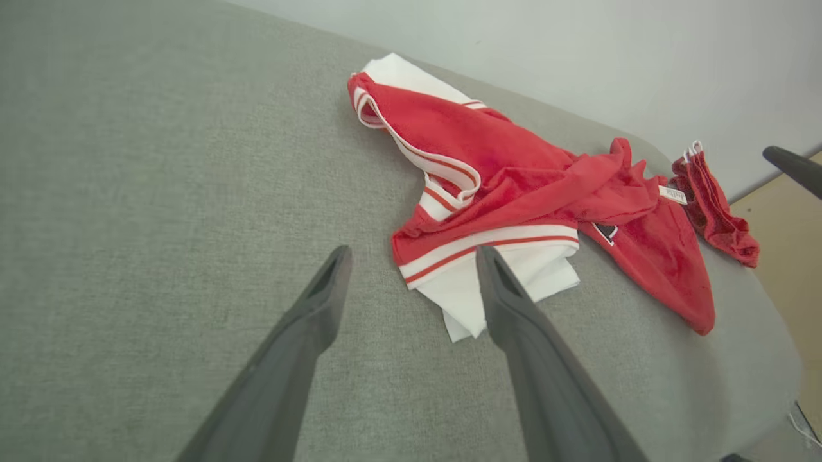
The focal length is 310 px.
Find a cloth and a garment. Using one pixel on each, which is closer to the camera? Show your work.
Cloth: at (720, 226), depth ≈ 38.6 cm
Garment: at (515, 193), depth ≈ 23.5 cm
Compare the depths: 23.5 < 38.6
Closer to the camera: garment
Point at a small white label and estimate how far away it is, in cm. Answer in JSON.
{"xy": [675, 194], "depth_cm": 33.9}
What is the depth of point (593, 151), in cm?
41.4
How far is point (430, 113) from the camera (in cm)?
23.5
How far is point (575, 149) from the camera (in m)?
0.389
